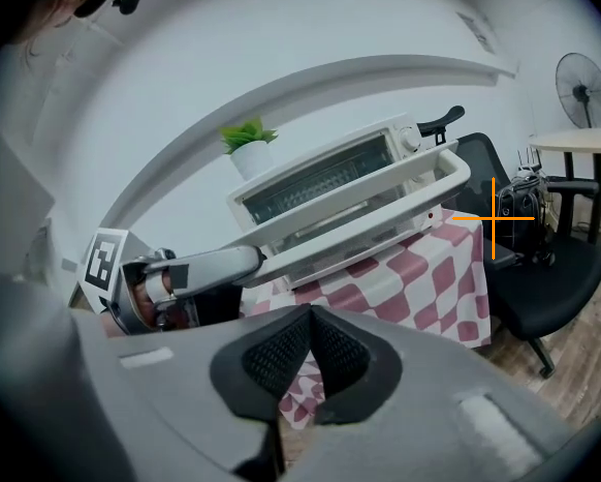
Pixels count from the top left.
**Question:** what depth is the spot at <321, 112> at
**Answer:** Looks like 26.7 inches.

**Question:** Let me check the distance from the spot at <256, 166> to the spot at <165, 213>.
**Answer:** Roughly 36.2 inches.

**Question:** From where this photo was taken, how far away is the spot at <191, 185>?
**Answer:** 31.3 inches.

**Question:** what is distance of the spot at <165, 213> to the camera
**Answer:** About 33.2 inches from the camera.

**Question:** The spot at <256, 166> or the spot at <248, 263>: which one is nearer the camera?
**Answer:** That would be the spot at <248, 263>.

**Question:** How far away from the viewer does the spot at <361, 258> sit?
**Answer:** It's about 12.9 inches away.

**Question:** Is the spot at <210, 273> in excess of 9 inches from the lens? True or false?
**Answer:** False.

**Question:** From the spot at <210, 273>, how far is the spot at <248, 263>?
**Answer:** Best guess: 1.2 inches.

